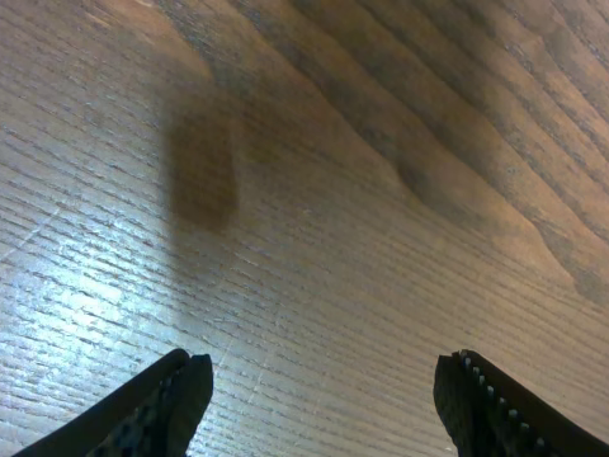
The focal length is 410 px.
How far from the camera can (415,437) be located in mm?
165

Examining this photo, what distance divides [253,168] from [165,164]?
2.6 centimetres

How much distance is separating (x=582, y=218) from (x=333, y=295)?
0.11 m

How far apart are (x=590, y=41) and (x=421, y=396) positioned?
0.15 meters

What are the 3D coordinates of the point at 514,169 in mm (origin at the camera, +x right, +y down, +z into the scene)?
(78, -22, 149)

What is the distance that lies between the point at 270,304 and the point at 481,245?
0.267ft

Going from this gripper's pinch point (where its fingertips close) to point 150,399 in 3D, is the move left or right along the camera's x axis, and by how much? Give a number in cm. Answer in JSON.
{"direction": "left", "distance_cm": 3.2}

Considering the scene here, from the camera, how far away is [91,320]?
12.9 centimetres

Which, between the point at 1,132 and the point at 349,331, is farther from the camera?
the point at 349,331

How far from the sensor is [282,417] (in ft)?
0.49

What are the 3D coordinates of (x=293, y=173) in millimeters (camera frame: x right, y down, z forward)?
(-3, -18, 133)

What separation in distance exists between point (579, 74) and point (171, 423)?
0.17 metres

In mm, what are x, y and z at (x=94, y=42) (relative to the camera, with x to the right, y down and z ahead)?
(-57, -51, 114)

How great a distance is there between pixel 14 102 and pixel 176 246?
5.8 cm

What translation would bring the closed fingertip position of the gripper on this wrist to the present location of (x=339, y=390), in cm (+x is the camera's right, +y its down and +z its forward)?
(1.0, 2.6, 5.8)

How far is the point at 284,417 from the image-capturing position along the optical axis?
151 mm

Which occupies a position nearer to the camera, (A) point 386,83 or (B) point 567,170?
(A) point 386,83

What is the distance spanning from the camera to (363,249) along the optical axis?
14.3 cm

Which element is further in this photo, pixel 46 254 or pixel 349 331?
pixel 349 331

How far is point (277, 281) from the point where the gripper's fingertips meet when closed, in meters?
0.05

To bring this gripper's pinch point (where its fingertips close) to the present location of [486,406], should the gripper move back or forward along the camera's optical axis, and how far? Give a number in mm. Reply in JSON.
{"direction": "back", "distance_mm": 18}

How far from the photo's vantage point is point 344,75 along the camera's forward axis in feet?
0.42

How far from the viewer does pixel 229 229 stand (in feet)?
0.43

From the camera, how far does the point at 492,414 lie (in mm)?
74

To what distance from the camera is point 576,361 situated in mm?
175
